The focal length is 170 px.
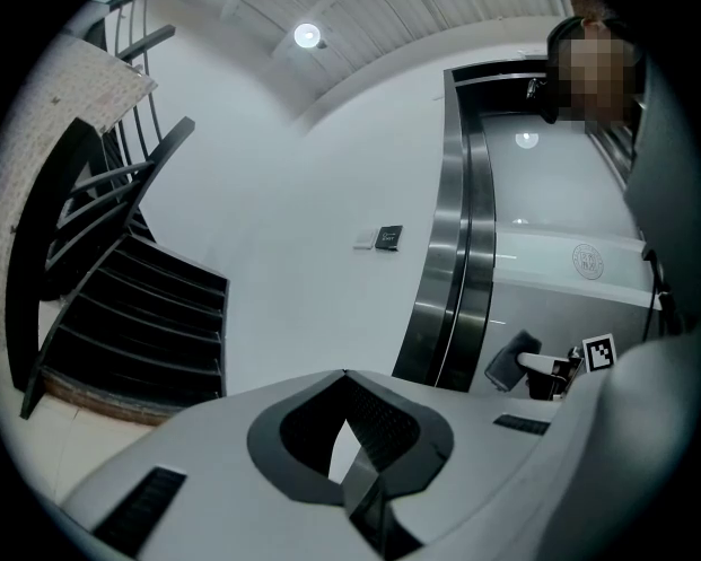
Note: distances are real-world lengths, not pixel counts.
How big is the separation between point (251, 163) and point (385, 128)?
7.574 feet

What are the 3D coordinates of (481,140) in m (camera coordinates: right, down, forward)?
(0.557, -0.591, 0.487)

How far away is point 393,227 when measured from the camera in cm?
58.5

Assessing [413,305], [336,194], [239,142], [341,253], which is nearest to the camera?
[413,305]

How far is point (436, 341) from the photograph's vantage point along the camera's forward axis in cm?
33.8

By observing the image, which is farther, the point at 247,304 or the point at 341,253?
the point at 247,304

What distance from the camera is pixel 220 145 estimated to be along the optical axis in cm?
178.5

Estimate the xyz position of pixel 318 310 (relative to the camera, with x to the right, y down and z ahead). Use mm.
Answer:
(-123, 119, 648)

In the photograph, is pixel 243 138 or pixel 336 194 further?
pixel 243 138

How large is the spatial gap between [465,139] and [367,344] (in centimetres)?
89.3

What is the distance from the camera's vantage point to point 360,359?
462 millimetres

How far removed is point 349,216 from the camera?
0.774m

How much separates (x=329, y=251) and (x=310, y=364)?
478 mm

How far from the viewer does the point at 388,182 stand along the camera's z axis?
0.713 meters

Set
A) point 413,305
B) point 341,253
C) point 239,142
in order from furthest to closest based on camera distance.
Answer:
point 239,142, point 341,253, point 413,305

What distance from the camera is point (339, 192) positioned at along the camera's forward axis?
930mm

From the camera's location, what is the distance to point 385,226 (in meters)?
0.616

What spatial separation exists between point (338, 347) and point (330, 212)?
2.282ft

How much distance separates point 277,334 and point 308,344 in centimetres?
24.7

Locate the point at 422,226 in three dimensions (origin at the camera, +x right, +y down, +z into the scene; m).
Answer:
(0.236, -0.176, 0.517)

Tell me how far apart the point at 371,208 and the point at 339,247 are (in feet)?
0.741

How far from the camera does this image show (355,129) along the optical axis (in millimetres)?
1322
